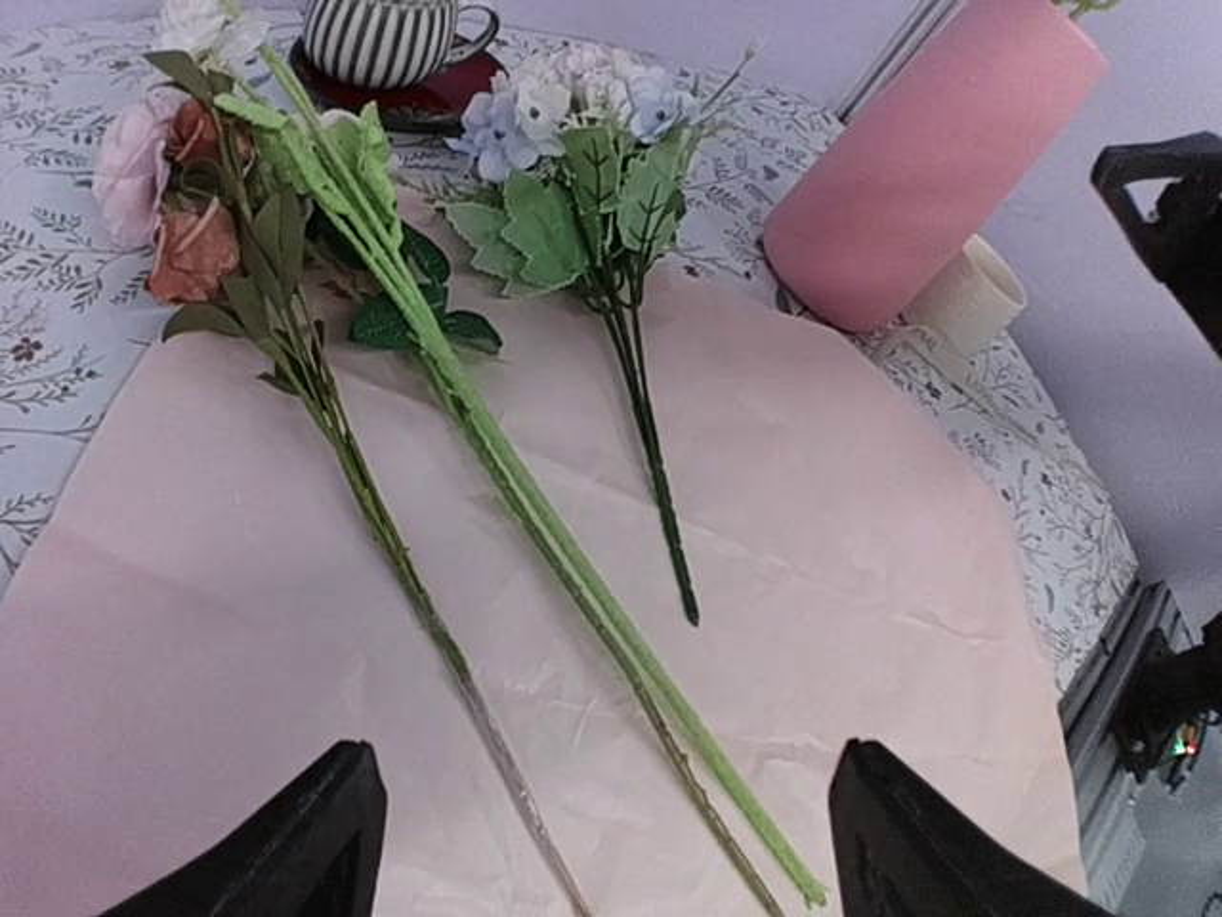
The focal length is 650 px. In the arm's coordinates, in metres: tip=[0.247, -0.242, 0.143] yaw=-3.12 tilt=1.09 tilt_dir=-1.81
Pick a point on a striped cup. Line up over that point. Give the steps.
Striped cup: at (367, 42)
Going straight down, the gripper lands at: (436, 800)
Error right in the image ~ -0.117 m
Error up in the image ~ 0.369 m
Image right, in the arm's axes = (cos(yaw), sin(yaw)) = (cos(-3.12), sin(-3.12)) = (-1.000, -0.022)
Image up, in the arm's axes = (-sin(yaw), cos(yaw)) = (0.022, -1.000)
Move = error right * image right + error up * image up = -0.117 * (-1.000, -0.022) + 0.369 * (0.022, -1.000) = (0.125, -0.366) m
Target = tip + move = (0.247, -0.242) + (0.125, -0.366) = (0.372, -0.608) m
Length of the move = sqrt(0.125**2 + (-0.366)**2) = 0.387 m
Lined up before moving (within 0.02 m)? 0.387 >= 0.02, so no
